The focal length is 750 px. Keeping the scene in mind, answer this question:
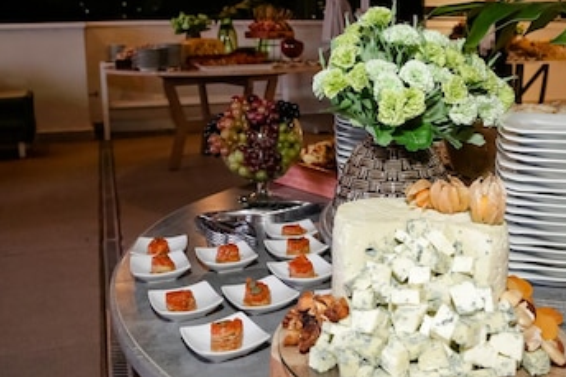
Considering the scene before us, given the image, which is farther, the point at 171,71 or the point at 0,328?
the point at 171,71

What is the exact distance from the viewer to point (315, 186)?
8.16 ft

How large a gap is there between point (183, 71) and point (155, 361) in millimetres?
5080

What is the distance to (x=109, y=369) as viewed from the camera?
10.1 ft

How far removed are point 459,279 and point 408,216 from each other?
19 cm

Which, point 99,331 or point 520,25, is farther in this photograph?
point 99,331

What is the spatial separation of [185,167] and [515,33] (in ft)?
16.6

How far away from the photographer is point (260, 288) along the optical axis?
5.19 ft

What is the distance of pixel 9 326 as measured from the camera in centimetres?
356

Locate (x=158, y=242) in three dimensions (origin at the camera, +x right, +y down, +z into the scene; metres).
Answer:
(-0.30, 0.13, 1.85)

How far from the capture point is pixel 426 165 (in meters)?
1.65

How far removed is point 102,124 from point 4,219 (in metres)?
3.31

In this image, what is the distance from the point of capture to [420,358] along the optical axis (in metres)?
1.03

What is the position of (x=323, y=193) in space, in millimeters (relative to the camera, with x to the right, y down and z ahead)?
(134, 16, 2445)

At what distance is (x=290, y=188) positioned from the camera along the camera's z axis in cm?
256

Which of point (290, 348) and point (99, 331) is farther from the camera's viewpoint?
point (99, 331)

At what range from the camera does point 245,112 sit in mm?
2324

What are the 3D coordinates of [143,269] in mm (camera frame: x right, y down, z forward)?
(-312, 182, 1750)

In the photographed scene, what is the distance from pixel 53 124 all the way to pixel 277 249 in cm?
693

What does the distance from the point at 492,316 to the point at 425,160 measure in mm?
639

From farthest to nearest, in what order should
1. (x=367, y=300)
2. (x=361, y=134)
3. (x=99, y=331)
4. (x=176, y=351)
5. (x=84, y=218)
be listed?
(x=84, y=218) > (x=99, y=331) > (x=361, y=134) > (x=176, y=351) > (x=367, y=300)

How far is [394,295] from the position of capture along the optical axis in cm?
108

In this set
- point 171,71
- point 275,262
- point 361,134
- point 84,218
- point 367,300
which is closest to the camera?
point 367,300
